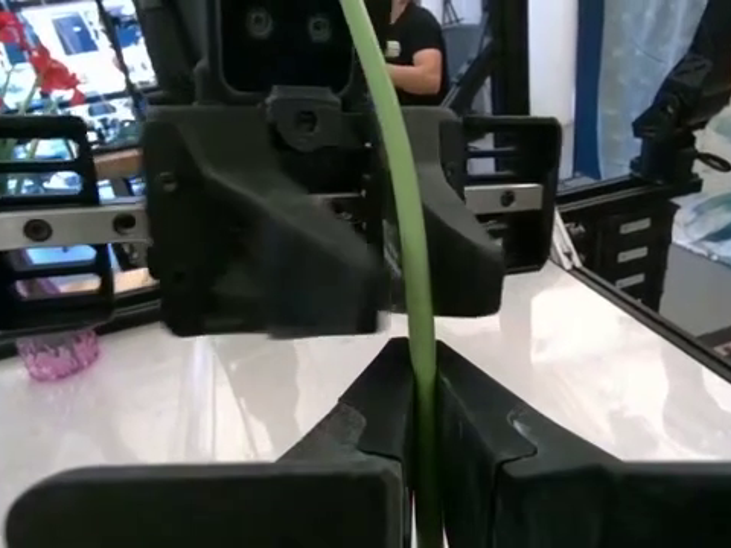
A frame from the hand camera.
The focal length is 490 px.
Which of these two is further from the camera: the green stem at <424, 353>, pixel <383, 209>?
Pixel <383, 209>.
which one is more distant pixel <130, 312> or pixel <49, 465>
Pixel <130, 312>.
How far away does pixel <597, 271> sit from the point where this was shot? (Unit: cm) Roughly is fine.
68 cm.
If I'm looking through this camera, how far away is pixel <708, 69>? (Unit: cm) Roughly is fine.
58 cm.
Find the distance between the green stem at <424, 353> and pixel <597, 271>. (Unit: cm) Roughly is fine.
67 cm.
